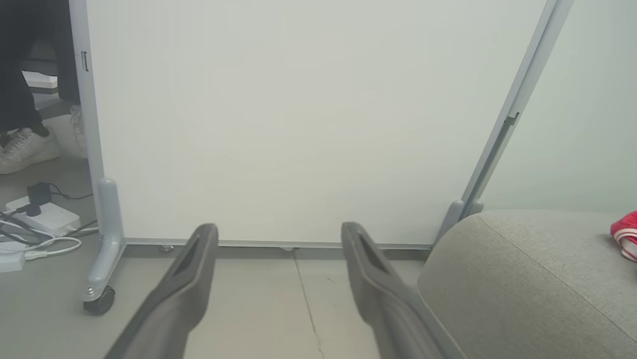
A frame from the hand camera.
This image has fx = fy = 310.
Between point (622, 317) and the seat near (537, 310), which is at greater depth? The seat near (537, 310), I'd say.
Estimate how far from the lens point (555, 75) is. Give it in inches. It's about 33 in away.
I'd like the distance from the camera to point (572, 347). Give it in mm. The camera is 407 mm from point (572, 347).
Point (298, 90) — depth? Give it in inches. Roughly 26 in.
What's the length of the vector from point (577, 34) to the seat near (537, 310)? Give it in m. Estimated: 0.70 m.
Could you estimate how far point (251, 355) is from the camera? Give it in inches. Its depth is about 23 in.
